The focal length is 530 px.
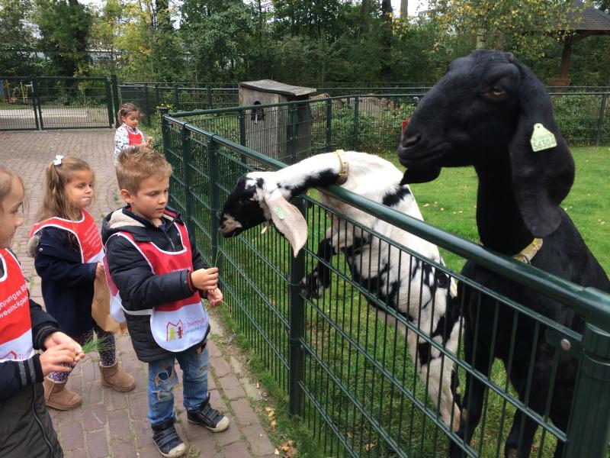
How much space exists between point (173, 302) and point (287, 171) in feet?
3.08

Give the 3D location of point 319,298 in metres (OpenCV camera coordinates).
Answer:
(0.09, 0.40, 3.08)

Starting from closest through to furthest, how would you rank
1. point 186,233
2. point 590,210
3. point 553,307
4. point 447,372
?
1. point 553,307
2. point 447,372
3. point 186,233
4. point 590,210

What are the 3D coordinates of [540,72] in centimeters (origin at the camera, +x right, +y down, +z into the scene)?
(1375, -912, 3100)

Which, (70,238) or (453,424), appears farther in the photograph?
(70,238)

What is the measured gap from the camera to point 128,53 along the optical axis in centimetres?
2811

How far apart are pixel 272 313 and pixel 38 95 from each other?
16.8 meters

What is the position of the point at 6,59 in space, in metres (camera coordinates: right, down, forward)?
(-16.21, -9.21, 28.80)

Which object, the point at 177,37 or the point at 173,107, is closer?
the point at 173,107

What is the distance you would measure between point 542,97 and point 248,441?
257 cm

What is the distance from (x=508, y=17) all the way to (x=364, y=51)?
50.2 feet

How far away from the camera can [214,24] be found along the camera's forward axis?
76.7ft

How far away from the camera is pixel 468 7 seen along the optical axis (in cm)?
1572

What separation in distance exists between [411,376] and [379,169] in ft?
5.12

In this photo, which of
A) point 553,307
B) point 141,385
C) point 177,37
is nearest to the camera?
point 553,307

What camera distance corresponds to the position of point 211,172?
178 inches

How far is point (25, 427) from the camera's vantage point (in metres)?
2.03

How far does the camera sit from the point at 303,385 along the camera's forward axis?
329 centimetres

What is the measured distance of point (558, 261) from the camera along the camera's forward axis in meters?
2.16

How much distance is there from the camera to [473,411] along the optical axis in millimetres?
2344

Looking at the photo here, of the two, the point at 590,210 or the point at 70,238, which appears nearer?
the point at 70,238

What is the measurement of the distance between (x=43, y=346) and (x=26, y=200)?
2.75ft

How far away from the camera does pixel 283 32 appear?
30531 millimetres
